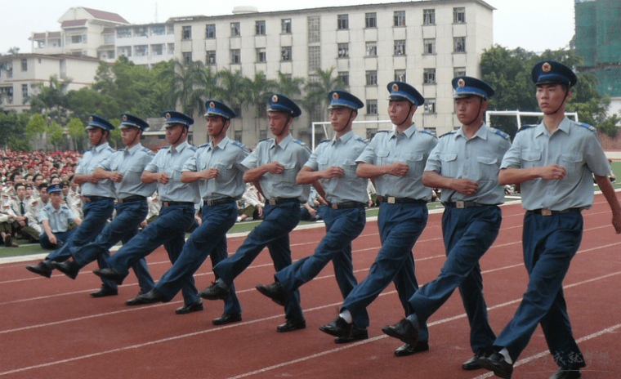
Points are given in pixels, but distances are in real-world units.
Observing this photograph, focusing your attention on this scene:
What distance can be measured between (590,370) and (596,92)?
6117 cm

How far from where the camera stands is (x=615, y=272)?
10062mm

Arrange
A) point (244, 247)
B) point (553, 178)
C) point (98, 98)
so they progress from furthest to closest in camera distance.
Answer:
point (98, 98) → point (244, 247) → point (553, 178)

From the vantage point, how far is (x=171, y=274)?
24.5 ft

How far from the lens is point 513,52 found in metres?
58.5

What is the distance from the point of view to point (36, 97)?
230ft

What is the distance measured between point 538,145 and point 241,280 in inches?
226

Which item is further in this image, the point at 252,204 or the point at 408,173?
the point at 252,204

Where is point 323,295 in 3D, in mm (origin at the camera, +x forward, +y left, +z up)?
(8852, -155, -1218)

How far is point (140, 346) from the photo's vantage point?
6.55m

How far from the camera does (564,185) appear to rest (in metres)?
4.89

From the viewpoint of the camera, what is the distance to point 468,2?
53469 millimetres

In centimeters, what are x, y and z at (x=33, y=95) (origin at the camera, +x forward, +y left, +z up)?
(7562, 2729, 928)

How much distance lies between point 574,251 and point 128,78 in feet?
248

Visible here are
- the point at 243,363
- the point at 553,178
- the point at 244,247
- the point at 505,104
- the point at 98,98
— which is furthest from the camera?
the point at 98,98

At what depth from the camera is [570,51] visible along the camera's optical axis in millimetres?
60062

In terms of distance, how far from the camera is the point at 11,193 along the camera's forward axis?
16.1 meters

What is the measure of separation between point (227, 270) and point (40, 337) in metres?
1.83

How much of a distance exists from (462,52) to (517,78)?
14.4 ft

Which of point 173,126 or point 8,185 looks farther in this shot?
point 8,185

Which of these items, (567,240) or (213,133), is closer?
(567,240)

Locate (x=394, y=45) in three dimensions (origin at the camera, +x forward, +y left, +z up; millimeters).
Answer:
(55875, -6087, 10481)

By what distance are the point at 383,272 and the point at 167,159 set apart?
130 inches
